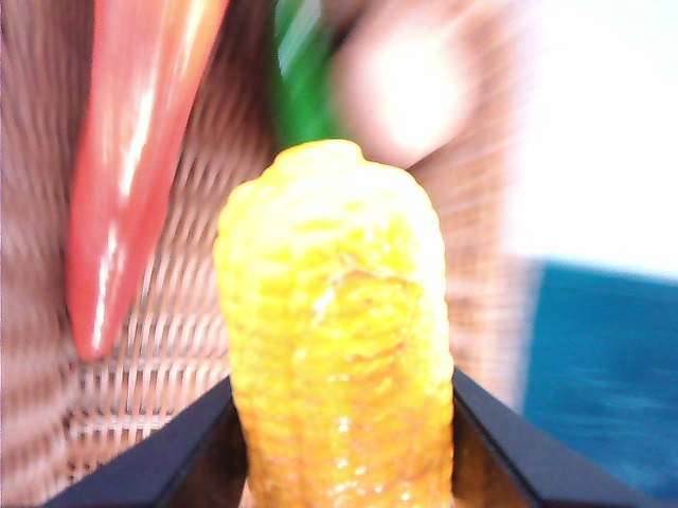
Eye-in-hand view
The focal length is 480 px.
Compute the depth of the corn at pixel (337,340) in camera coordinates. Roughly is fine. Around 8 centimeters.
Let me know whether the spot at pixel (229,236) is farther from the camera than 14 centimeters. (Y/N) N.
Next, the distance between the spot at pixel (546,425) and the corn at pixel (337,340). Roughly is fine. approx 24 centimeters
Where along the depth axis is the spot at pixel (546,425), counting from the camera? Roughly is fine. Maybe 27 centimeters.
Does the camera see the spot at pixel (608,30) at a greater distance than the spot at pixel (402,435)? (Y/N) Y.
